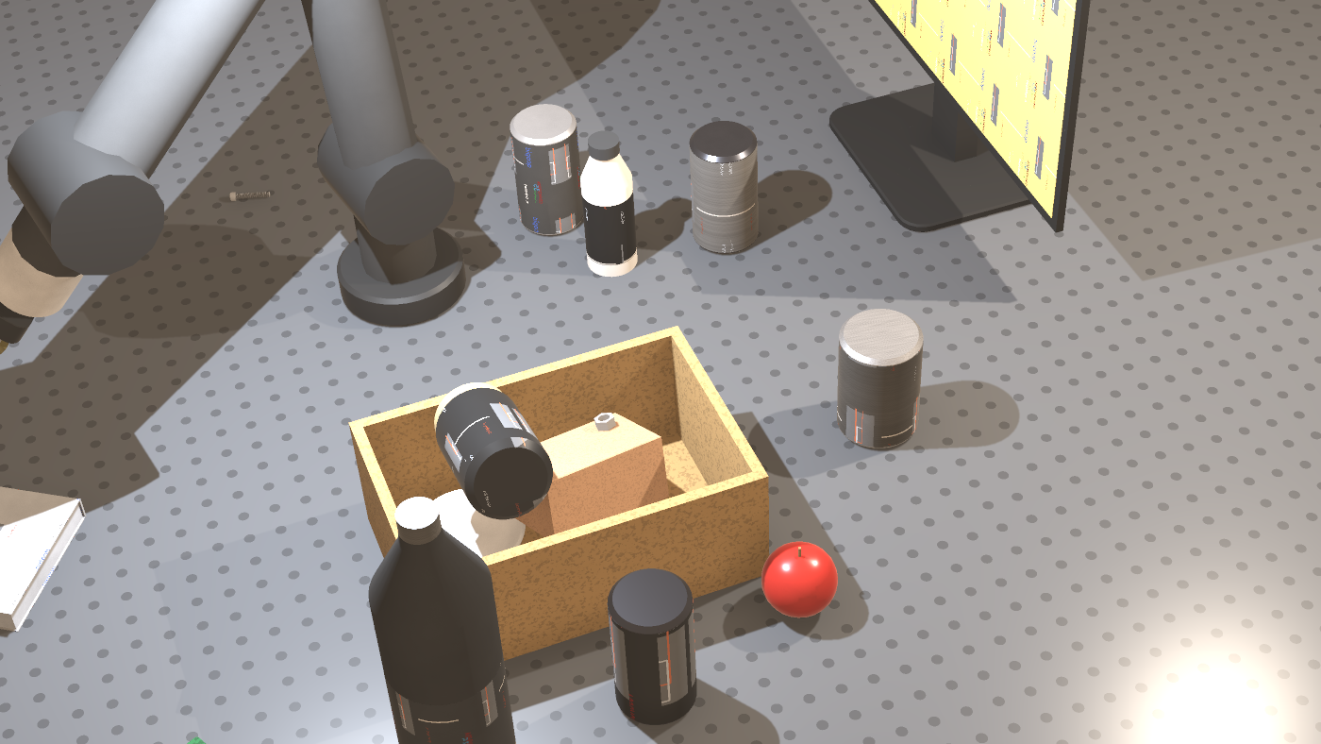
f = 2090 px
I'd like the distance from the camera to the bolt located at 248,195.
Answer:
7.2 feet
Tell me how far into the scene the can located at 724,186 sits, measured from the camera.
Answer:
6.7 feet
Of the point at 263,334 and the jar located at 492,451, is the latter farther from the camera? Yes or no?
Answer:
No
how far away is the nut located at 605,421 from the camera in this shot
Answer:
5.9 feet
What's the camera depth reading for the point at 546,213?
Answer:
6.9 feet
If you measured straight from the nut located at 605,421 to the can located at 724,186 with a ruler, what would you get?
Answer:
1.1 feet
